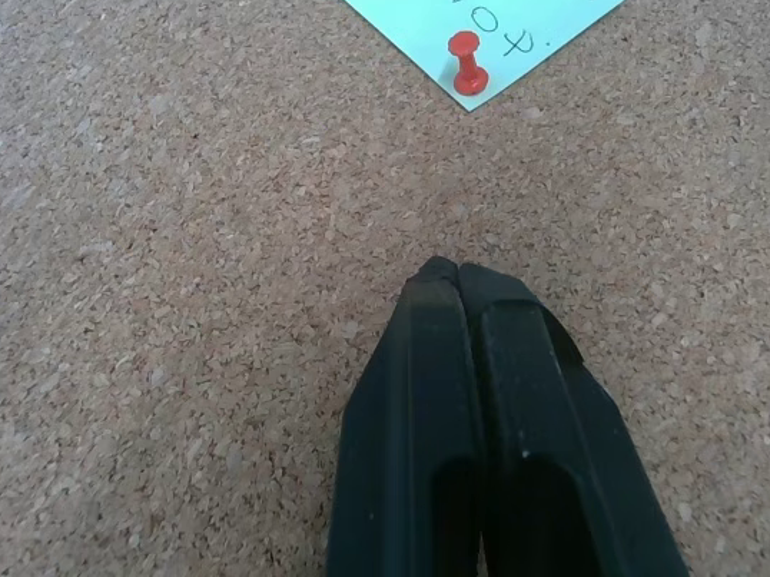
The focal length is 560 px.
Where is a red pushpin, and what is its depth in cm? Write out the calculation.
Pixel: (467, 62)
Opposite edges: (463, 30), (473, 95)
Apparent size = √((473 − 463)² + (95 − 30)²) = 66 px
Real size ≈ 1.5 cm
Distance = focal length × real size / apparent size = 560 × 1.5 / 66 = 12.7 cm
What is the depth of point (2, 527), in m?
0.092
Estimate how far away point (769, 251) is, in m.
0.104
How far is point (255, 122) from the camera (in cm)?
12.7
